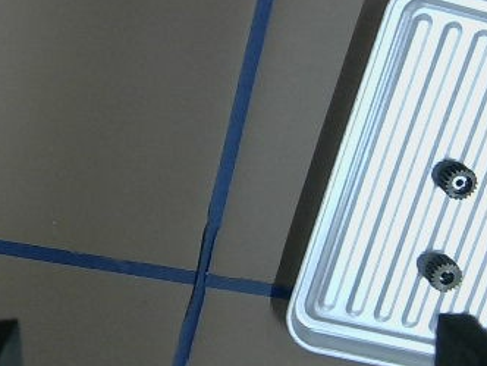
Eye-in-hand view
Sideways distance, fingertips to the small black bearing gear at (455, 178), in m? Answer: Right by 0.167 m
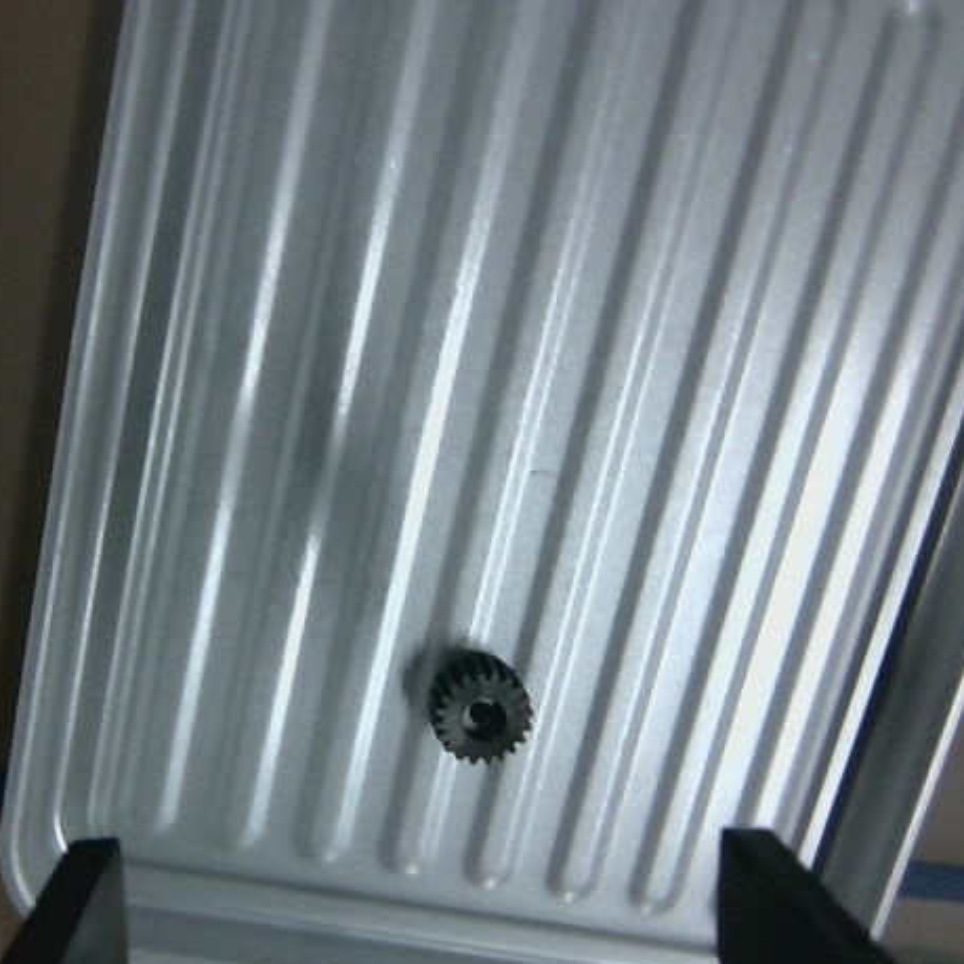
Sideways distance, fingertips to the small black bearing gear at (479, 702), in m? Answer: Right by 0.018 m
